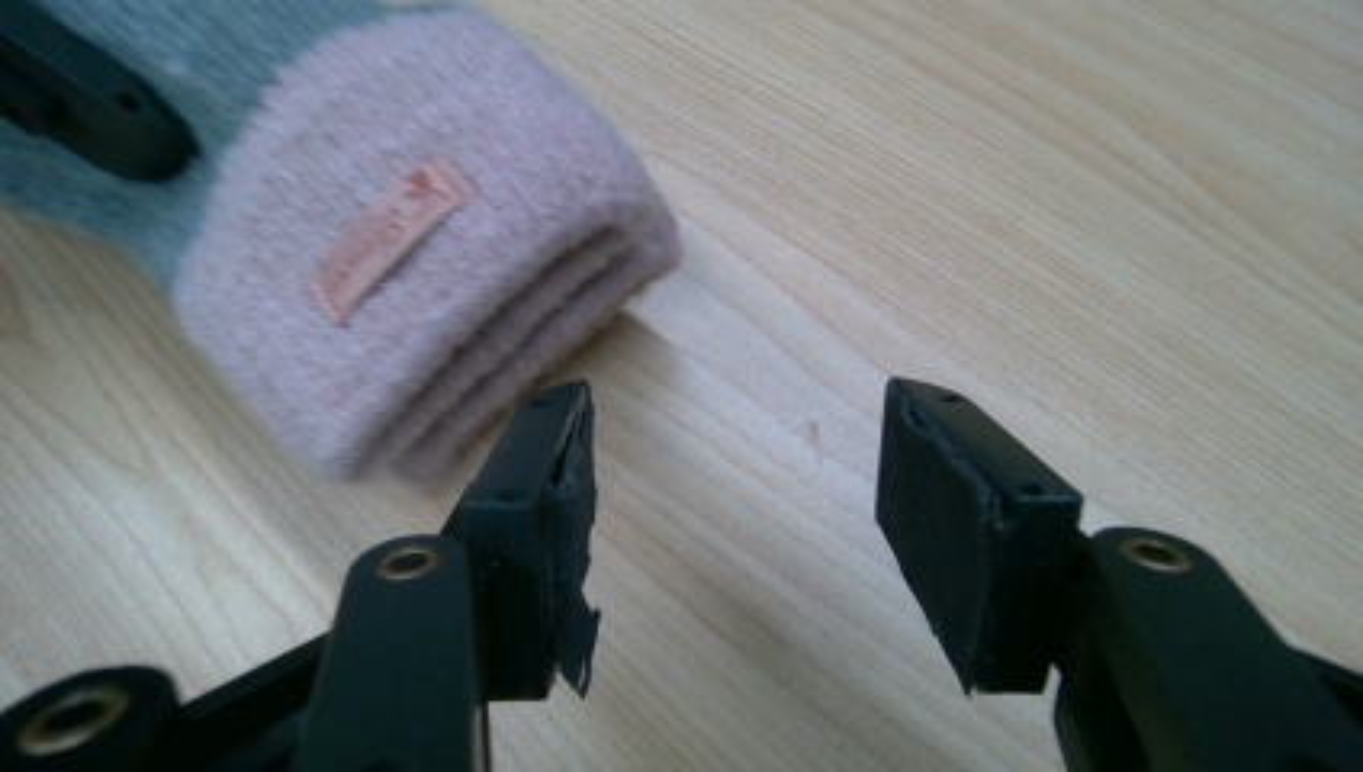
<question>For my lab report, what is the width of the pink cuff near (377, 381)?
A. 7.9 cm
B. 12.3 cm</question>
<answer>A</answer>
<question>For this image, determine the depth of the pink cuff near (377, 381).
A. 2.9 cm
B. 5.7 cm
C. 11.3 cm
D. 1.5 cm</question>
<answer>C</answer>
